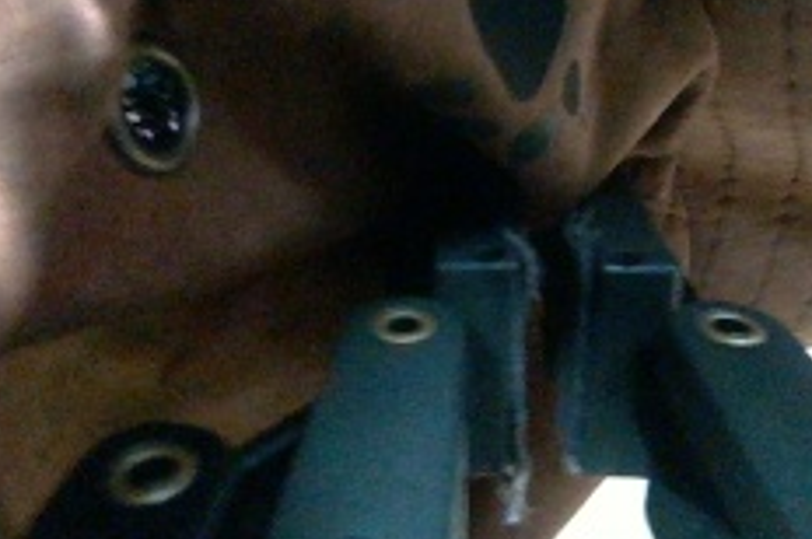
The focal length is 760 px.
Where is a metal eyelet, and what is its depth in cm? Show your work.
Pixel: (159, 110)
Endpoints: (145, 170), (171, 58)
Span in pixels = √((171 − 145)² + (170 − 58)²) = 115 px
Actual span ≈ 1.1 cm
Depth = focal length × actual span ÷ span in pixels = 760 × 1.1 ÷ 115 = 7.3 cm
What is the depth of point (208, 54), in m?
0.071
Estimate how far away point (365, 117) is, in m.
0.080
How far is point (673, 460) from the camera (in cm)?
7.1
